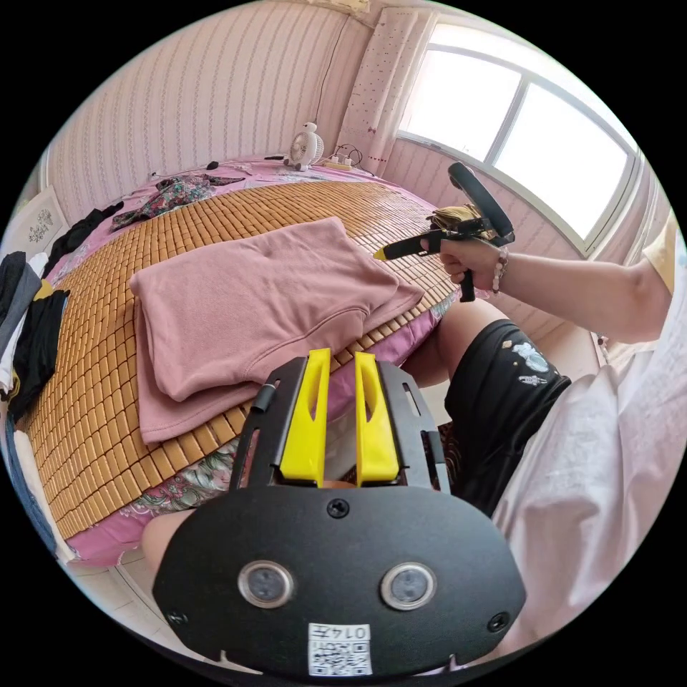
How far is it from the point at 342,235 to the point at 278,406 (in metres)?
0.544

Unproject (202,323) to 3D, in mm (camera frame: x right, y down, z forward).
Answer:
(-256, -47, 301)

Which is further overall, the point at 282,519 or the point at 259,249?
the point at 259,249

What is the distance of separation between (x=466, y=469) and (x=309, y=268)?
544 millimetres

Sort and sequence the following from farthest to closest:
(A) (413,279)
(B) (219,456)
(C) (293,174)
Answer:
1. (C) (293,174)
2. (A) (413,279)
3. (B) (219,456)

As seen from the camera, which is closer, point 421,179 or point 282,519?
point 282,519

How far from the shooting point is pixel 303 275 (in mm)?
431

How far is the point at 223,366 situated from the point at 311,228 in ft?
1.414

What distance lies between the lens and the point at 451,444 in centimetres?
36.3

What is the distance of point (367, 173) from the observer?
1.391 m

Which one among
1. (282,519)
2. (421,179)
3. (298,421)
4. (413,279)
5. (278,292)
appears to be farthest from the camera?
(421,179)

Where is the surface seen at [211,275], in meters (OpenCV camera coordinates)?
(-0.287, -0.156, 0.352)

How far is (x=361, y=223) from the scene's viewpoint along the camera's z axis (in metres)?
0.716

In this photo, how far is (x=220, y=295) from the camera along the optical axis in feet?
1.107

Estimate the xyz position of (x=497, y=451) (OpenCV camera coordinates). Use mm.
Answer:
(243, 164, 244)

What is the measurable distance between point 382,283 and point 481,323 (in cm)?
26.0

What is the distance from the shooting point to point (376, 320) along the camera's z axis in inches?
16.11

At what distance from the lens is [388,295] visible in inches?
17.64

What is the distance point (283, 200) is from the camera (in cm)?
73.2

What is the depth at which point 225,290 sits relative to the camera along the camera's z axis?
13.69 inches

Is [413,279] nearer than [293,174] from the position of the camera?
Yes

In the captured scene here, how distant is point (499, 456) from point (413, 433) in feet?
0.983

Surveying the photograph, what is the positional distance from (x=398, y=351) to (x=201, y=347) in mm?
401
